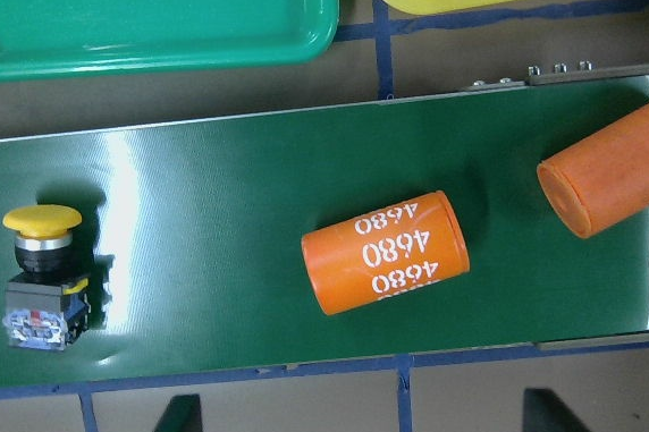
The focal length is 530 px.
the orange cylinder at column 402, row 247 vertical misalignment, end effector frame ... Up by 2.9 cm
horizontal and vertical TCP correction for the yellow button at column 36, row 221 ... Left by 16.6 cm, up by 3.9 cm
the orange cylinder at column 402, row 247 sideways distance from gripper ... Right by 2.9 cm
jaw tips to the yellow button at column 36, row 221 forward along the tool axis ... 13.1 cm
